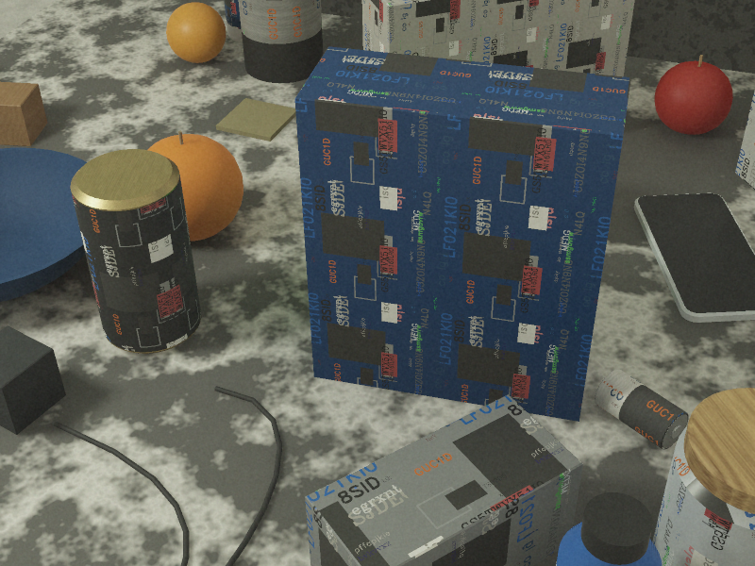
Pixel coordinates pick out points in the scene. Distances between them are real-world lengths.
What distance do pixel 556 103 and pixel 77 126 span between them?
1.736 feet

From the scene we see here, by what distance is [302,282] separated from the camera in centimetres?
75.1

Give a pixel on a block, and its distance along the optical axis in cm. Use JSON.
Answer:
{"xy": [26, 379], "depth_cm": 62.9}

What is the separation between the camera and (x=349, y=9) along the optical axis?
131.7cm

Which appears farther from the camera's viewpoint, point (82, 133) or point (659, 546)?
point (82, 133)

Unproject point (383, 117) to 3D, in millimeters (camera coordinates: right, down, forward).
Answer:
(3, -86, 542)

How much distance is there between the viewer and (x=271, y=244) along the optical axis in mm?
787

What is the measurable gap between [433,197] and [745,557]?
9.29 inches

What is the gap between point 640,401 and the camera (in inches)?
24.40

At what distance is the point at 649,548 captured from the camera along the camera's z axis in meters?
0.47

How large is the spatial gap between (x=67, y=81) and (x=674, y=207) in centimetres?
57.1

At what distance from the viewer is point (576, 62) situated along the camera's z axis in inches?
33.25

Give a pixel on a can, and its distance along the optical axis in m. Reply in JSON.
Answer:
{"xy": [138, 249], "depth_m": 0.637}

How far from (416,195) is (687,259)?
0.905 feet

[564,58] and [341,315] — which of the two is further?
[564,58]

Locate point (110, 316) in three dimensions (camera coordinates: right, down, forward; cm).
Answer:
(-17.2, 2.2, 67.6)

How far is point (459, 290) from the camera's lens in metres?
0.60

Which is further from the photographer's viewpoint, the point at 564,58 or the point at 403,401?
the point at 564,58

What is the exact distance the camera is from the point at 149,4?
113.1 centimetres
